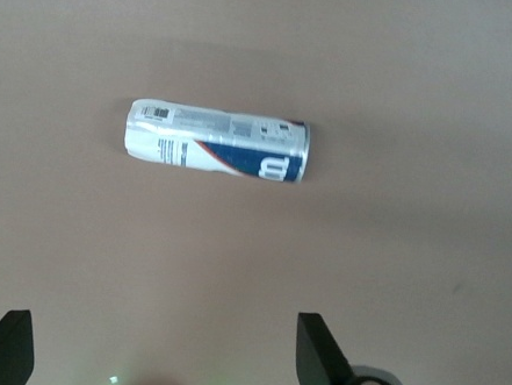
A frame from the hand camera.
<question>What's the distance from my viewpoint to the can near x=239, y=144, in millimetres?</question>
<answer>Approximately 509 millimetres</answer>
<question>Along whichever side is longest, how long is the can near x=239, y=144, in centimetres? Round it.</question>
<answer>Approximately 21 centimetres</answer>
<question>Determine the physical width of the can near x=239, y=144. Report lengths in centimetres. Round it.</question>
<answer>Approximately 7 centimetres</answer>
